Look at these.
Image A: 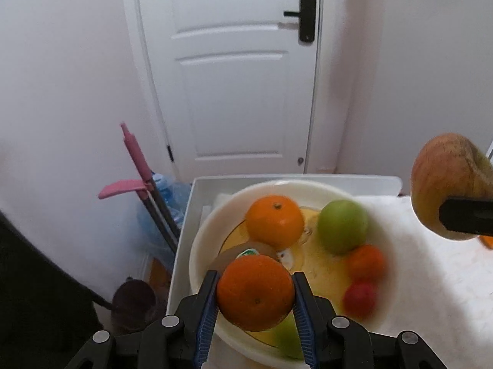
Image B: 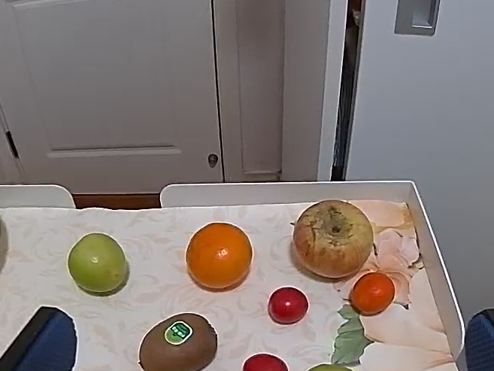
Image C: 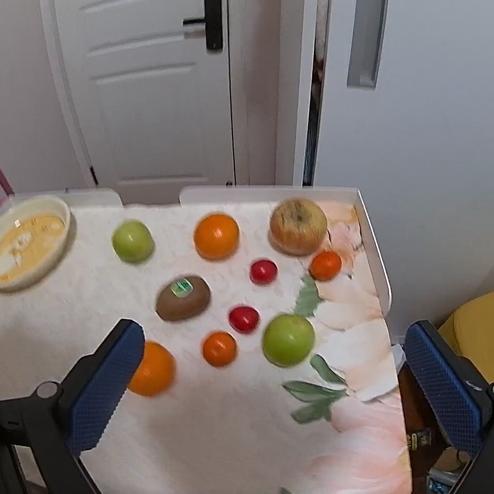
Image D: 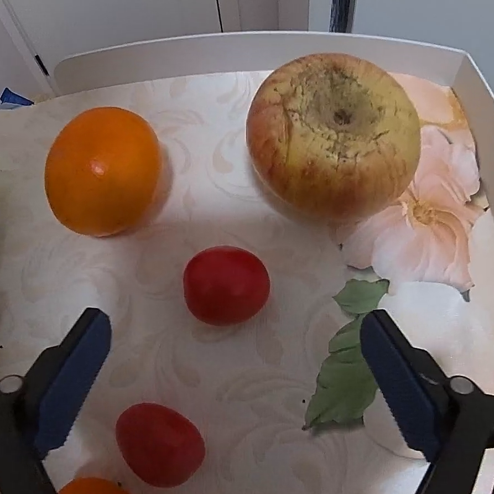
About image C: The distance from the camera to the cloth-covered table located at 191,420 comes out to 25.1 centimeters.
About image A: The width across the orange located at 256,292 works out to 3.4 centimeters.
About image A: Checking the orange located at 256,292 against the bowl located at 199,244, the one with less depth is the orange.
